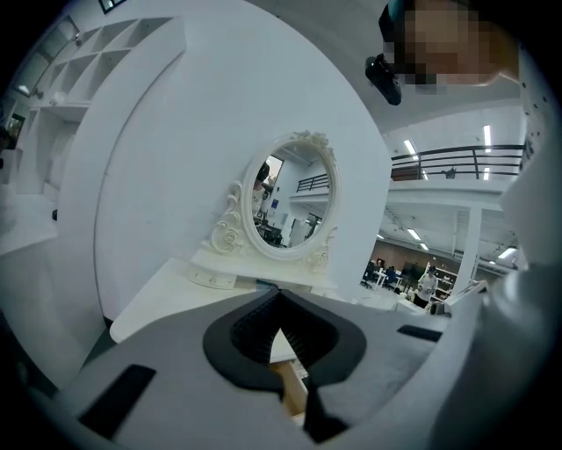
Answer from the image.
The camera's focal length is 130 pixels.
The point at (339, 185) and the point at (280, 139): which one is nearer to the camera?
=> the point at (280, 139)
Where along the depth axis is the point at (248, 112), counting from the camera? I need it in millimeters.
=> around 528mm
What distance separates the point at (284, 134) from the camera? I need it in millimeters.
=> around 570mm
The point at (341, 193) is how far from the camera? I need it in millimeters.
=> around 737mm
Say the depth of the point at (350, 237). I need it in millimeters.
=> around 861mm
